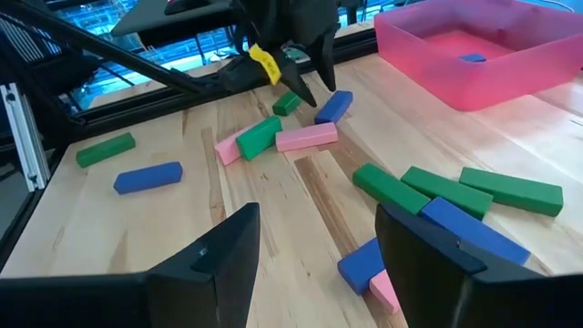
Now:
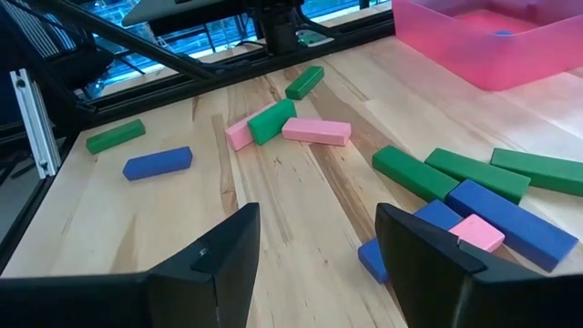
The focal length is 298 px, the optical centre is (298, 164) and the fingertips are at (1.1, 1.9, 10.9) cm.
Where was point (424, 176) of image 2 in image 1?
[399, 193]
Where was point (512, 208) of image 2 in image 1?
[476, 223]
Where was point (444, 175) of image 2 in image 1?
[417, 192]
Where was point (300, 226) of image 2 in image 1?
[285, 240]
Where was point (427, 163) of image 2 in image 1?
[403, 181]
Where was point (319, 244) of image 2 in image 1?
[302, 258]
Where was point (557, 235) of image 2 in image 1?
[514, 249]
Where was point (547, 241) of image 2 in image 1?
[505, 254]
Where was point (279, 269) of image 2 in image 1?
[264, 280]
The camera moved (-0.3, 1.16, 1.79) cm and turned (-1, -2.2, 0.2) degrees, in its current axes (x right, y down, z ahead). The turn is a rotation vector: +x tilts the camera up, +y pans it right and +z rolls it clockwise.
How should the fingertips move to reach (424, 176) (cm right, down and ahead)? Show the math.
Same point in image 1: (399, 193)
Lens distortion: small
Without the rotation = (399, 193) rotated by (1, 2.2, -0.2) degrees = (412, 188)
Disparity in x = 412 − 424 = -12 px
Pixels from centre = 412 − 298 = 114 px
Depth = (focal length × move right − pixels from centre × move ahead) ÷ disparity = (298 × (-0.3) − 114 × 1.79) ÷ (-12) = (-89.4 − 204.06) ÷ (-12) = -293.46 ÷ (-12) = 24.5 cm
Right of the camera = (x − centre x) × depth ÷ focal length = (424 − 298) × 24.5 ÷ 298 = 10.4 cm
Down from the camera = (y − centre y) × depth ÷ focal length = (176 − 164) × 24.5 ÷ 298 = 1.0 cm
From the fingertips = (right, down, depth) − fingertips = (10.4, 1.0, 24.5) − (1.1, 1.9, 10.9) = (9.3, -0.9, 13.6) cm
Would the fingertips close on that exact spot? no
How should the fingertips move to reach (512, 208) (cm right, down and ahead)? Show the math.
Same point in image 1: (476, 223)
Lens distortion: small
Without the rotation = (476, 223) rotated by (1, 2.2, -0.2) degrees = (491, 218)
Disparity in x = 491 − 512 = -21 px
Pixels from centre = 491 − 298 = 193 px
Depth = (focal length × move right − pixels from centre × move ahead) ÷ disparity = (298 × (-0.3) − 193 × 1.79) ÷ (-21) = (-89.4 − 345.47) ÷ (-21) = -434.87 ÷ (-21) = 20.7 cm
Right of the camera = (x − centre x) × depth ÷ focal length = (512 − 298) × 20.7 ÷ 298 = 14.9 cm
Down from the camera = (y − centre y) × depth ÷ focal length = (208 − 164) × 20.7 ÷ 298 = 3.1 cm
From the fingertips = (right, down, depth) − fingertips = (14.9, 3.1, 20.7) − (1.1, 1.9, 10.9) = (13.8, 1.2, 9.8) cm
Would the fingertips close on that exact spot? no
